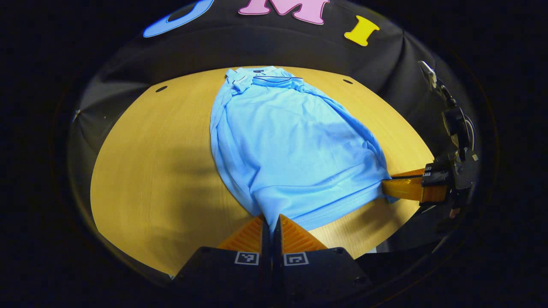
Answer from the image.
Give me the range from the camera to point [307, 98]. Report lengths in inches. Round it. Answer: 12 inches
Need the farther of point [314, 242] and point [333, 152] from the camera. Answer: Point [333, 152]
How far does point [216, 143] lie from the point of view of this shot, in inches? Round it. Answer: 7 inches
